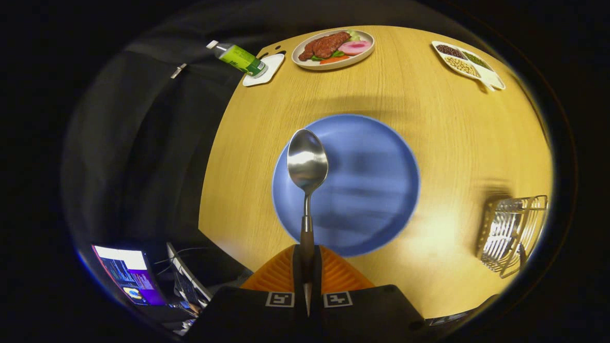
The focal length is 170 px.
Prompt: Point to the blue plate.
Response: (372, 185)

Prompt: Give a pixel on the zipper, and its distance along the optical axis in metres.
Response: I can't see the zipper here.

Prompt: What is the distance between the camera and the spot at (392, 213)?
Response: The camera is 0.185m from the spot at (392, 213).

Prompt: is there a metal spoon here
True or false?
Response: true

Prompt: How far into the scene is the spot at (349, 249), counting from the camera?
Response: The camera is 0.192m from the spot at (349, 249).

